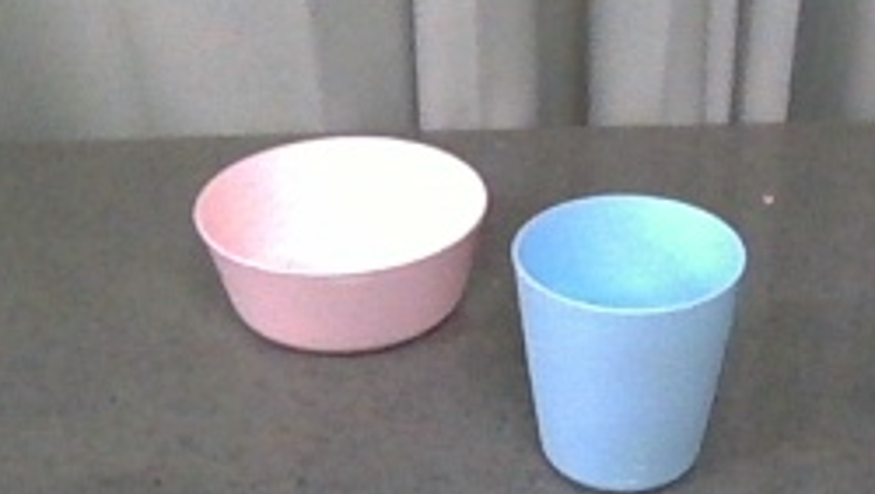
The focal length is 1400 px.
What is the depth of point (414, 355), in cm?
56.2
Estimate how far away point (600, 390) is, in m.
0.459
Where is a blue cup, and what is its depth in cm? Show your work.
Location: (624, 275)
Opposite edges: (628, 197), (628, 492)
Size in the image = 492 - 197 = 295 px
Physical size ~ 10.5 cm
Distance = focal length * physical size / size in the image = 1400 * 10.5 / 295 = 49.8 cm
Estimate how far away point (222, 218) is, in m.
0.590
